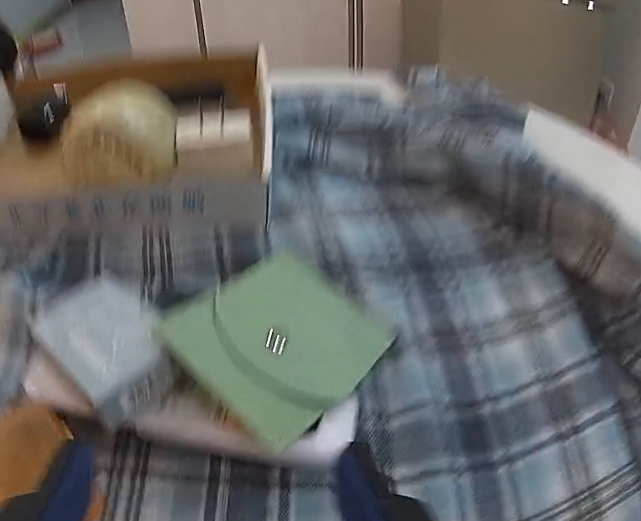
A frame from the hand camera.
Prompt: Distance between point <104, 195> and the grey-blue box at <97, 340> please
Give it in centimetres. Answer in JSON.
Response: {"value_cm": 11.4}

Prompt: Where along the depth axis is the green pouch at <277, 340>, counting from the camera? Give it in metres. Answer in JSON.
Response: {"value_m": 0.200}

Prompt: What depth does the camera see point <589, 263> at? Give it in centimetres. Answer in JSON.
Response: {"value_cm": 26.5}

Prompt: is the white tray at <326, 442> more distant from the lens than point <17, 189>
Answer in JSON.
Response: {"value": false}

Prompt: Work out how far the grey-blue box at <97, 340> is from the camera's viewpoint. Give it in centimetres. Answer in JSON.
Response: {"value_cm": 18.5}

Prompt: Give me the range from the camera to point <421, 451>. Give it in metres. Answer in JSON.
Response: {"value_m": 0.200}

